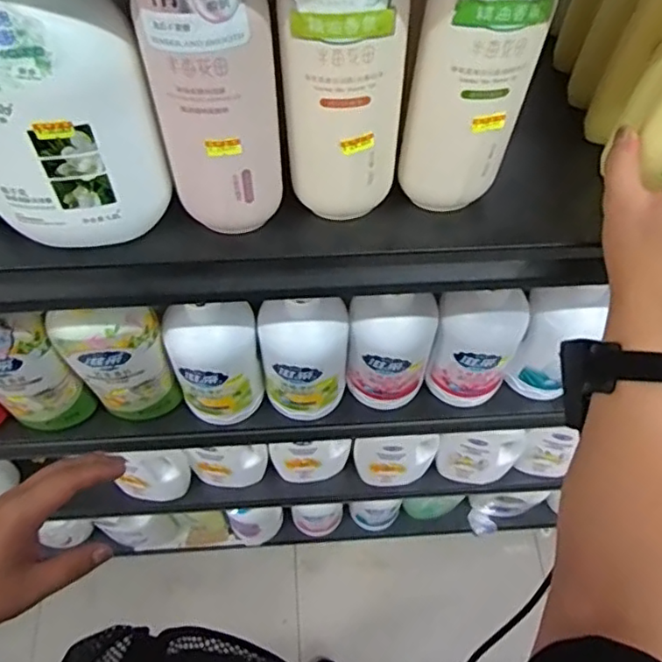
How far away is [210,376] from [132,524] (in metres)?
0.729

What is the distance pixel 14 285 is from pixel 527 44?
38.3 centimetres

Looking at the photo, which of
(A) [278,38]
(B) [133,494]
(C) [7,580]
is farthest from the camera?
(B) [133,494]

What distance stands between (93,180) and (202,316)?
229 millimetres

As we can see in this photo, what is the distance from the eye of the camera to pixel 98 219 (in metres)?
0.405

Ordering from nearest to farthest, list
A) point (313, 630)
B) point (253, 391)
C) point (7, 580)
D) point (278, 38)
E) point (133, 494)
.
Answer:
1. point (278, 38)
2. point (7, 580)
3. point (253, 391)
4. point (133, 494)
5. point (313, 630)

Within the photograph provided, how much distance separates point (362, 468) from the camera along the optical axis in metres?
1.002

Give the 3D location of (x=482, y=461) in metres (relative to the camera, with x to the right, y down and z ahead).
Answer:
(0.243, 0.208, 0.963)

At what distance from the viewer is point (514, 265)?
18.44 inches

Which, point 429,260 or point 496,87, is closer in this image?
point 496,87

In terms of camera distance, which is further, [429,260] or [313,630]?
[313,630]

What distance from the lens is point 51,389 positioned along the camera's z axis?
2.138 ft

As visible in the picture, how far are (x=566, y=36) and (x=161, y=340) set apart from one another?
469 millimetres

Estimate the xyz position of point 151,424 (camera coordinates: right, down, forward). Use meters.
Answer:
(-0.218, 0.113, 0.730)

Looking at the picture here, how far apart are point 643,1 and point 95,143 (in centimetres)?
37.9

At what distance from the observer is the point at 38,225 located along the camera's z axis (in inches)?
15.98

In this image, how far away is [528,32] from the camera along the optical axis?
1.095 feet

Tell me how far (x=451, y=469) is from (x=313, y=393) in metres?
0.439

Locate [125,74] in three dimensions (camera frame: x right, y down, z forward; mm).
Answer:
(-118, -147, 344)

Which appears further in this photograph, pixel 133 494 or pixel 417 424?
pixel 133 494

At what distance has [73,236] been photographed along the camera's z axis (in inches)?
16.28

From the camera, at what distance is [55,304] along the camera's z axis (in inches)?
18.45

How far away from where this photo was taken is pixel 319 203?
0.430 m
